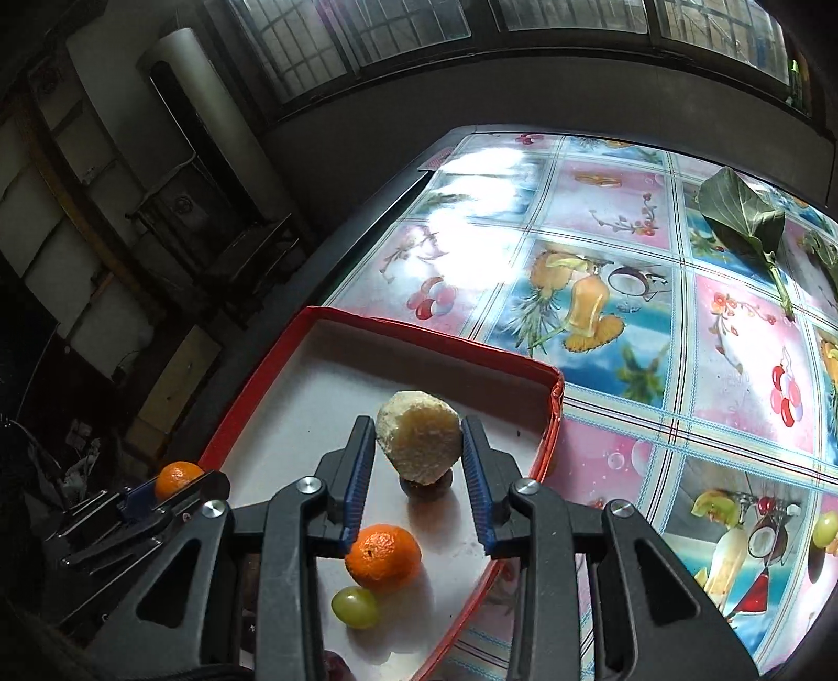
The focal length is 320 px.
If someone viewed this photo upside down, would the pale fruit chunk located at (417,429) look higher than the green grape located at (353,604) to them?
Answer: No.
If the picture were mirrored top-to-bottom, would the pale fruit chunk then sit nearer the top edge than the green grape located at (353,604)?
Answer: No.
